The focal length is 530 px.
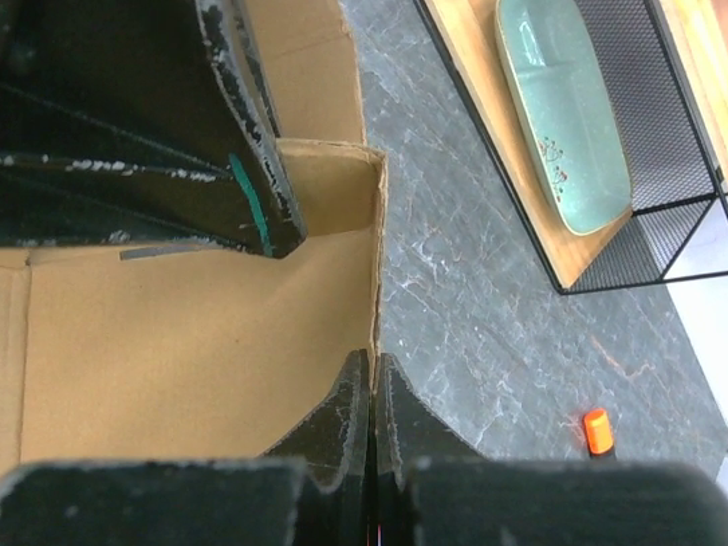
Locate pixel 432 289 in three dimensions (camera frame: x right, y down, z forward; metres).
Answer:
(0.051, 0.012, 0.393)

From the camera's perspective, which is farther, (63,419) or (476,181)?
(476,181)

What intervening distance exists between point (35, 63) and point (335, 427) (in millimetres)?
74

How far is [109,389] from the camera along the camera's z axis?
0.689 feet

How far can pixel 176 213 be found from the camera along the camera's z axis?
0.119 metres

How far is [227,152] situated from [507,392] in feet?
1.220

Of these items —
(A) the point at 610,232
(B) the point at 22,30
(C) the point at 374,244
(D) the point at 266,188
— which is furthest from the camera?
(A) the point at 610,232

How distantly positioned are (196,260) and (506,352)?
0.986 feet

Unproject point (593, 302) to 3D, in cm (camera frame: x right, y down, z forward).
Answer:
(22.8, 2.9, 51.1)

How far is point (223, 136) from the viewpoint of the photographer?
0.102 meters

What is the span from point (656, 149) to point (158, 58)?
546mm

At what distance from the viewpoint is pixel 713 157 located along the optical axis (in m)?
0.334

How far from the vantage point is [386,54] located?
1.307 ft

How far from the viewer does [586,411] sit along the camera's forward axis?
1.585 ft

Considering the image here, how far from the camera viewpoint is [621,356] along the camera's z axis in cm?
52.9

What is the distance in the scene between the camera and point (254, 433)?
0.182m

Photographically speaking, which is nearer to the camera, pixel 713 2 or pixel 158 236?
pixel 158 236

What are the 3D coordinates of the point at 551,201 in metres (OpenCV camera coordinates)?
(0.157, -0.059, 0.434)

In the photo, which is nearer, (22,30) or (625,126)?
(22,30)

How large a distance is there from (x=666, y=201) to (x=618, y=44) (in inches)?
6.37

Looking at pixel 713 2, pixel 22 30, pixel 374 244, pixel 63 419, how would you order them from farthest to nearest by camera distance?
pixel 713 2 → pixel 63 419 → pixel 374 244 → pixel 22 30

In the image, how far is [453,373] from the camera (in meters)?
0.394

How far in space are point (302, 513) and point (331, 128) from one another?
0.510 ft
